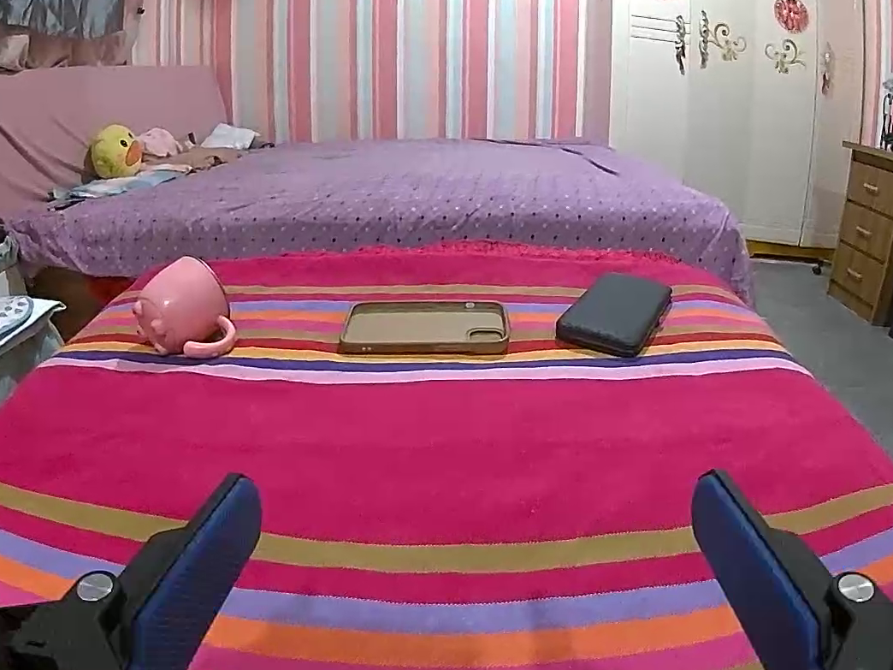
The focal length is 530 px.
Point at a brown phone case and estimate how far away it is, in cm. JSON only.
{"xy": [424, 328], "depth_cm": 47.6}
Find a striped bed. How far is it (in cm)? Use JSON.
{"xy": [422, 488], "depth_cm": 29.1}
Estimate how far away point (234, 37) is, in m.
2.626
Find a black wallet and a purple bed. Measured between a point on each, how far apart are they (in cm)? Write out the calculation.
Black wallet: pixel (615, 312), depth ~ 47.9 cm
Purple bed: pixel (388, 197), depth ~ 120.4 cm
Difference across the image ~ 44.2 cm
Depth difference = 120.4 - 47.9 = 72.5 cm
Straight-line distance = sqrt(difference across the image**2 + depth difference**2) = sqrt(44.2**2 + 72.5**2) = 84.9 cm
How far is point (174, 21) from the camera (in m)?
2.252
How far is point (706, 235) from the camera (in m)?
1.147
